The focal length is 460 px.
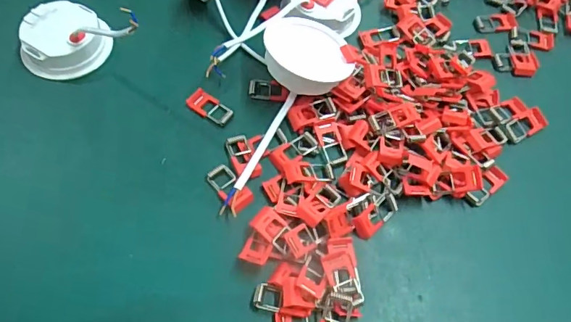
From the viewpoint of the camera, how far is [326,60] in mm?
353

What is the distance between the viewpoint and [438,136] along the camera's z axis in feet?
1.163

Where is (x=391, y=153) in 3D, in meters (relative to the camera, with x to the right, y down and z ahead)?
(0.078, -0.006, 0.337)

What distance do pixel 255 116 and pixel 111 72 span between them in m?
0.125

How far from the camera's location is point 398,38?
0.408 meters

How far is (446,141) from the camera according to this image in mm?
354

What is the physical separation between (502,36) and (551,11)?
0.056m

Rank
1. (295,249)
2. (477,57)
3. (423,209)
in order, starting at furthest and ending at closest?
(477,57)
(423,209)
(295,249)

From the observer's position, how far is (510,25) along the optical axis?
42.2 cm

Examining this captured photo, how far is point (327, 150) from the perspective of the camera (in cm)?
35.1

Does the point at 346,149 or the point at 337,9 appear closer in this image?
the point at 346,149

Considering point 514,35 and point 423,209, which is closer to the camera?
point 423,209

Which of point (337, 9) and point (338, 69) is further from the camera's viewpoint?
point (337, 9)

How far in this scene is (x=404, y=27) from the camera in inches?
15.88

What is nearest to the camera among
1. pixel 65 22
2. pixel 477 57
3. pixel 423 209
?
pixel 423 209

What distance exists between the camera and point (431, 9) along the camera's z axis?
1.384 feet

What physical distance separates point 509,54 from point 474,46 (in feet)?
0.098

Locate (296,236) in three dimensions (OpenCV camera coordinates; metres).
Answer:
(0.007, 0.051, 0.307)

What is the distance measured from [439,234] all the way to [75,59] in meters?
0.308

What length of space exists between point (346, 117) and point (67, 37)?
0.751ft

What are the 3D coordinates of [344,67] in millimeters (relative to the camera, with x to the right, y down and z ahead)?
(46, -72, 355)

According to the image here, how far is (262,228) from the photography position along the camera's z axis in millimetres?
307

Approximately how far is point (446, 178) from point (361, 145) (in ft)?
0.218
